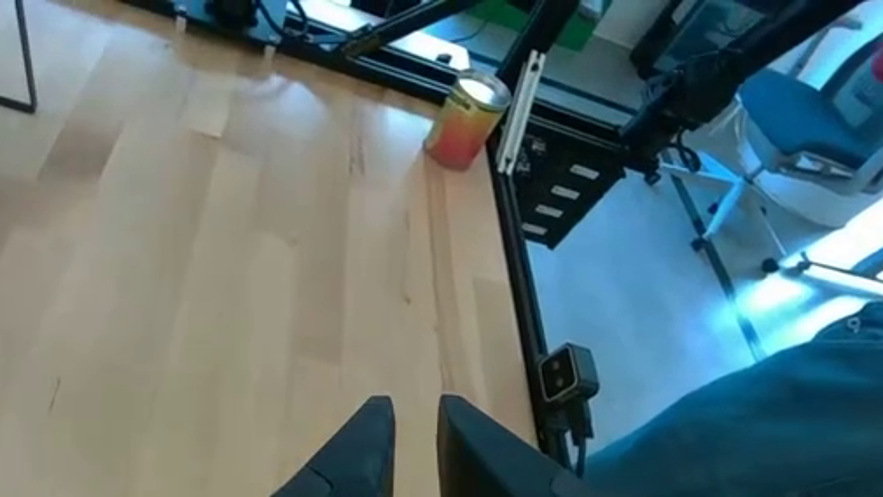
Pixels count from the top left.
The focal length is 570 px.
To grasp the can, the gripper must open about 6.3 centimetres.
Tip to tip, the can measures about 11.2 centimetres.
